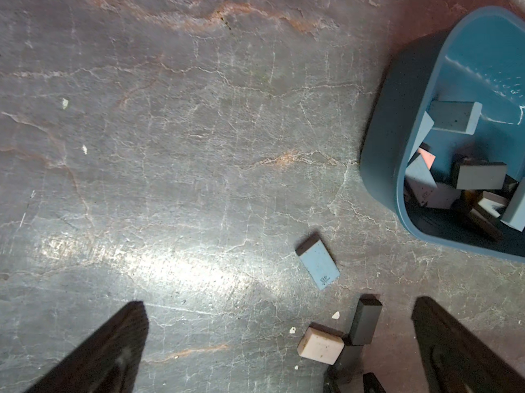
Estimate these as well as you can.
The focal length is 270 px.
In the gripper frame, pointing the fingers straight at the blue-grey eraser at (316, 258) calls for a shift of 3 cm right and 10 cm down.
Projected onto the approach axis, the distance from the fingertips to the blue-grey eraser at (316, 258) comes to 12 cm.
